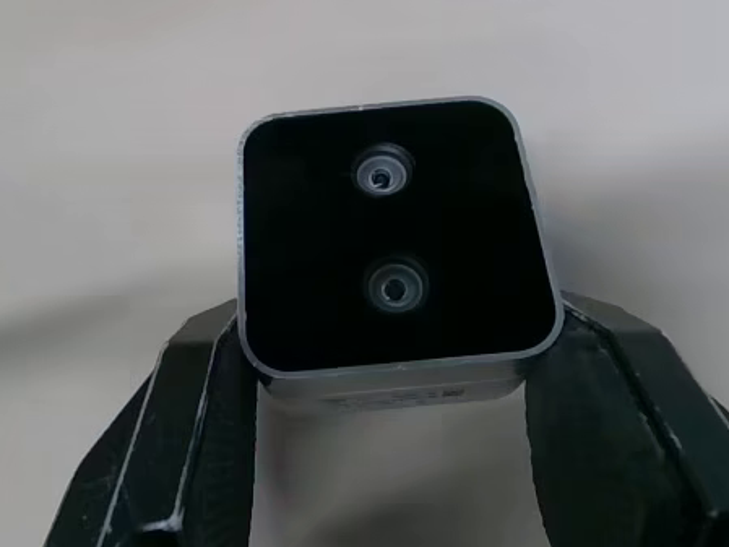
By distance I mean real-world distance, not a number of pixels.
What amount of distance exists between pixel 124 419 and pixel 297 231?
0.112 ft

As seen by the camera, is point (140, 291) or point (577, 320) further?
point (140, 291)

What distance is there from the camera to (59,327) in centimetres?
10.8

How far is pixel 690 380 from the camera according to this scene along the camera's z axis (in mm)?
70

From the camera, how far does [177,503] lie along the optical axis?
5.8 cm

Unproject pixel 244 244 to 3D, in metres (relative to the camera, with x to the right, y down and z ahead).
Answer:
(-0.016, -0.004, 0.087)

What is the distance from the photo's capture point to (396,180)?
0.09 meters

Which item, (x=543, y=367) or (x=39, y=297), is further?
(x=39, y=297)

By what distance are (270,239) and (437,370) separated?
0.093 ft

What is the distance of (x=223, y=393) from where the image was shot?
0.07m

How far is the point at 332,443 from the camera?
9.8 cm

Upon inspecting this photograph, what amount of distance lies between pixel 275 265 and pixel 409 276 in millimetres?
18

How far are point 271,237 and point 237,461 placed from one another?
0.03 metres

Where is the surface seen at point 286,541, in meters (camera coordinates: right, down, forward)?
(-0.011, 0.038, 0.092)

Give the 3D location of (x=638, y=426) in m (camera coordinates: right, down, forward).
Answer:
(0.027, 0.015, 0.065)

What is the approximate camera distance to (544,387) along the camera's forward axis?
0.09 meters

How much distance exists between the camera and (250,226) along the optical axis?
0.09 metres

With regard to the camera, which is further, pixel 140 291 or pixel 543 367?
pixel 140 291

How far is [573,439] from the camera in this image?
0.255ft

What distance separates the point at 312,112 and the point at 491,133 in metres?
0.03
